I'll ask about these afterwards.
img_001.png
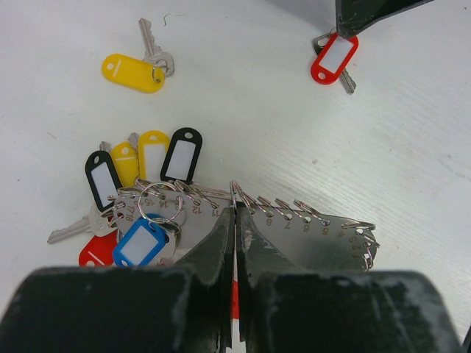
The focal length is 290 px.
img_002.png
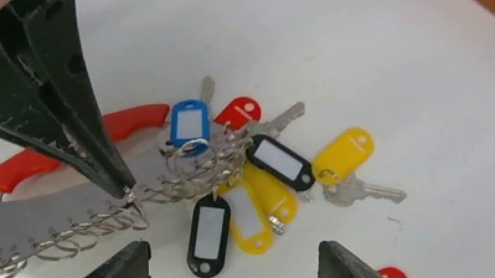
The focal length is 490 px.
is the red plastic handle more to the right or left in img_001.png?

right

